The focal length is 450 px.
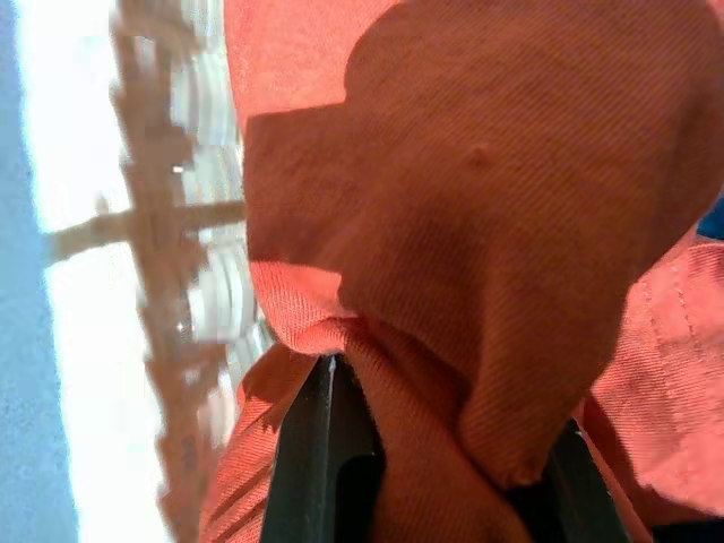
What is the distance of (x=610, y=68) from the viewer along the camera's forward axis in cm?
7.3

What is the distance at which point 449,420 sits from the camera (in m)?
0.070

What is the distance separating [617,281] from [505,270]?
0.063 feet

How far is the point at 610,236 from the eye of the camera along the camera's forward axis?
7.0 centimetres

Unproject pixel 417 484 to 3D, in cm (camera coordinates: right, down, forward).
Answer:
(0.9, 3.0, 6.3)

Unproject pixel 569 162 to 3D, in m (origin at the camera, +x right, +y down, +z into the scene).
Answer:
(0.034, -0.018, 0.070)

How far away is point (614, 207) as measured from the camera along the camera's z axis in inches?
2.77

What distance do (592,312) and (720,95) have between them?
0.151 ft

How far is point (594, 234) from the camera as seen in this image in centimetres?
6.9

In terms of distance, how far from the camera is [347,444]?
0.069 m

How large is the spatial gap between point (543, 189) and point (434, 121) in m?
0.022

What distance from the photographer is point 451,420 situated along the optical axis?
7.0 cm

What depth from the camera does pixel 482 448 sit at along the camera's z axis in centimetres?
6.6

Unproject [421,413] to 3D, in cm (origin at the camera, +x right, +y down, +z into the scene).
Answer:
(1.0, 2.2, 6.9)

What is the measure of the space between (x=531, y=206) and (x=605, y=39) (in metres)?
0.034

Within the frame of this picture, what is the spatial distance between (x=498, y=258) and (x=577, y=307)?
0.047ft

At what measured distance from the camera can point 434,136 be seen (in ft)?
0.250
